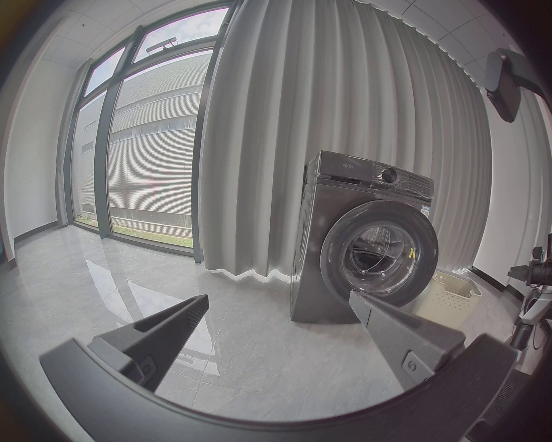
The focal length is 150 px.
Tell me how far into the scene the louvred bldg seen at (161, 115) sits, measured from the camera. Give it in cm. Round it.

99 centimetres.

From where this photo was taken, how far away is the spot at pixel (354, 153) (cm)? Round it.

90 centimetres.

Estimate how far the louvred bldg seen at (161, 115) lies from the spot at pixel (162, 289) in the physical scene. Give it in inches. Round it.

58 inches.

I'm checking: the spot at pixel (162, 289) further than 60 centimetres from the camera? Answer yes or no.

Yes.

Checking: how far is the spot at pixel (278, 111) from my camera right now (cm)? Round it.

77 centimetres.

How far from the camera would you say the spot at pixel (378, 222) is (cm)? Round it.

54 centimetres.

